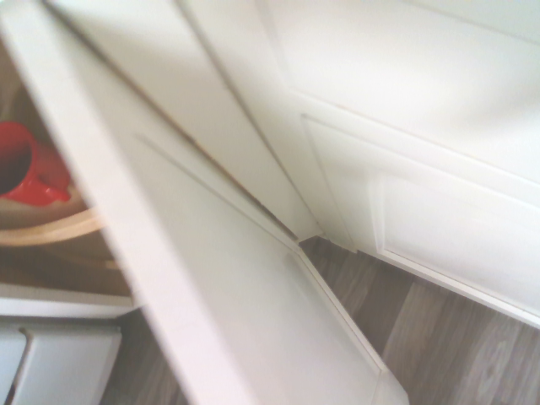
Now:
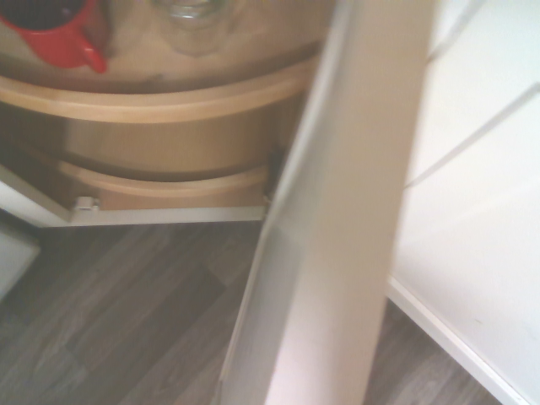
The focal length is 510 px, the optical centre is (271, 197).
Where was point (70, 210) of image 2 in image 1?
[130, 296]
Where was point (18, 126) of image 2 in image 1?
[67, 246]
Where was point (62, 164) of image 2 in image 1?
[106, 262]
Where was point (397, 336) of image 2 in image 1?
[452, 309]
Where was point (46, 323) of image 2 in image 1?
[148, 393]
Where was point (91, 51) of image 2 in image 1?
[50, 189]
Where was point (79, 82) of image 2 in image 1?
[60, 211]
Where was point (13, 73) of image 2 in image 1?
[16, 223]
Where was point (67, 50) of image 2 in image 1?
[36, 195]
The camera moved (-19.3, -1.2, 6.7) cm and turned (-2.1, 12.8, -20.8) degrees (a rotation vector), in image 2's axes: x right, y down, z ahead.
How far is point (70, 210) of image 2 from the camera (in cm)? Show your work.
Same point in image 1: (130, 296)
Lens distortion: small
Without the rotation = (130, 296) rotated by (2.1, -12.8, 20.8) degrees = (-26, 202)
Disparity in x = -26 - 70 = -96 px
Pixels from centre = -26 - 271 = -297 px
Depth = (focal length · move right - pixels from centre · move ahead) / disparity = (510 · (-19.3) - (-297) · 6.7) / (-96) = (-9843 - (-1989.9)) / (-96) = -7853.1 / (-96) = 81.8 cm
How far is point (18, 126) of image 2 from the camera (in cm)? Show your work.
Same point in image 1: (67, 246)
Lens distortion: small
Without the rotation = (67, 246) rotated by (2.1, -12.8, 20.8) degrees = (-80, 125)
Disparity in x = -80 - 18 = -98 px
Pixels from centre = -80 - 271 = -351 px
Depth = (focal length · move right - pixels from centre · move ahead) / disparity = (510 · (-19.3) - (-351) · 6.7) / (-98) = (-9843 - (-2351.7)) / (-98) = -7491.3 / (-98) = 76.4 cm
